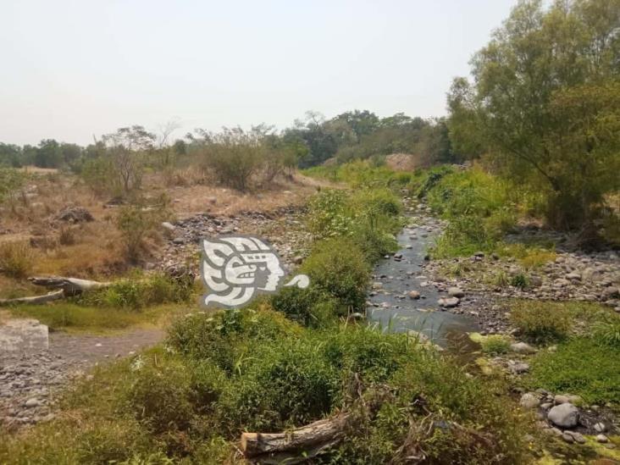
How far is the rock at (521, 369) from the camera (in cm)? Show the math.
Edge pixels: (510, 369), (529, 365)
Actual span ≈ 24.2 cm
Span in the image = √((529 - 510)² + (369 - 365)²) = 19 px
Focal length ≈ 460 px
Distance = focal length × actual span / span in the image = 460 × 24.2 / 19 = 585.9 cm
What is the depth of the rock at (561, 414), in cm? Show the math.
Edge pixels: (546, 415), (579, 415)
Actual span ≈ 34.3 cm
Span in the image = 579 - 546 = 33 px
Distance = focal length × actual span / span in the image = 460 × 34.3 / 33 = 478.1 cm
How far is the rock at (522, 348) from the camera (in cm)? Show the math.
Edge pixels: (510, 345), (535, 349)
Actual span ≈ 35.8 cm
Span in the image = √((535 - 510)² + (349 - 345)²) = 25 px
Distance = focal length × actual span / span in the image = 460 × 35.8 / 25 = 658.7 cm
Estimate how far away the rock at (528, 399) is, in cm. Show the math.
Edge pixels: (519, 400), (540, 400)
Actual span ≈ 23.1 cm
Span in the image = 540 - 519 = 21 px
Distance = focal length × actual span / span in the image = 460 × 23.1 / 21 = 506.0 cm
